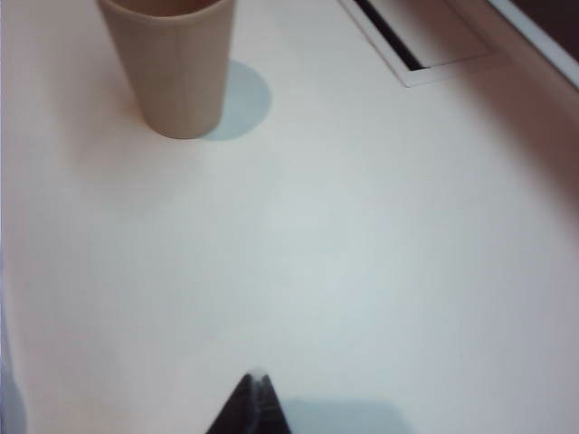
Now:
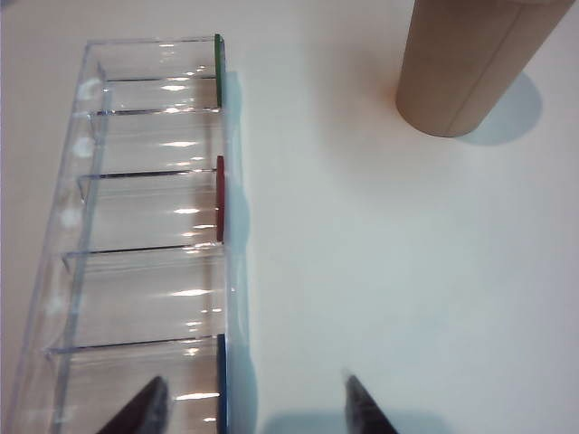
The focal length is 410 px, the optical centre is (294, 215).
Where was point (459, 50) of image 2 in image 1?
[156, 66]
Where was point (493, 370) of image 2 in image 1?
[241, 323]
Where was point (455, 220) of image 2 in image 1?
[204, 209]
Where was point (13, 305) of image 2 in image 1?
out of view
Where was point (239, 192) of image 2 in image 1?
out of view
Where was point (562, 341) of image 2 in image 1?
[294, 284]
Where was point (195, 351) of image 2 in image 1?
out of view
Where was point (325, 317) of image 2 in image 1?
[88, 326]
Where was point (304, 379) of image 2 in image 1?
[72, 386]
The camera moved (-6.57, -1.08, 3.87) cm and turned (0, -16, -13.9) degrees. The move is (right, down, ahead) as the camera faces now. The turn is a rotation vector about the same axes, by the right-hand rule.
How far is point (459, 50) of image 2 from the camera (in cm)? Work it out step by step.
In image 1: (156, 66)
Lens distortion: small
With the camera's turn undone = (156, 66) rotated by (0, 16, 13.9) degrees = (312, 58)
Disparity in x = 312 - 459 = -147 px
Pixels from centre = 312 - 294 = 18 px
Depth = (focal length · move right - pixels from centre · move ahead) / disparity = (410 · (-6.57) - 18 · 3.87) / (-147) = (-2693.7 - 69.66) / (-147) = -2763.36 / (-147) = 18.8 cm
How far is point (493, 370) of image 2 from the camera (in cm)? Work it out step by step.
In image 1: (241, 323)
Lens distortion: small
With the camera's turn undone = (241, 323) rotated by (0, 16, 13.9) degrees = (331, 320)
Disparity in x = 331 - 493 = -162 px
Pixels from centre = 331 - 294 = 37 px
Depth = (focal length · move right - pixels from centre · move ahead) / disparity = (410 · (-6.57) - 37 · 3.87) / (-162) = (-2693.7 - 143.19) / (-162) = -2836.89 / (-162) = 17.5 cm
